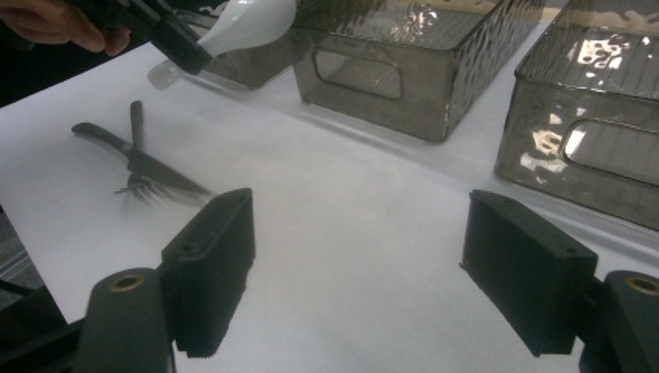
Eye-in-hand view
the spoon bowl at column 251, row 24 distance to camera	0.253m
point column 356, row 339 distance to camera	0.174m
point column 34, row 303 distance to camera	0.285m
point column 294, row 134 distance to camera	0.301m
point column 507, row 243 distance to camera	0.083m
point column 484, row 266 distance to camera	0.093m
